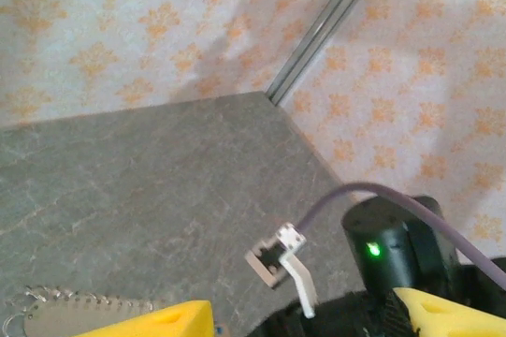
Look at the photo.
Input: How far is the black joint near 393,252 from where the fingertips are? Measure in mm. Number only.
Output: 171
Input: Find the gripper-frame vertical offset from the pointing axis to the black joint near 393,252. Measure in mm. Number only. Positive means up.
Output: -86
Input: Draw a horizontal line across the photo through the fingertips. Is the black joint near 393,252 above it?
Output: yes
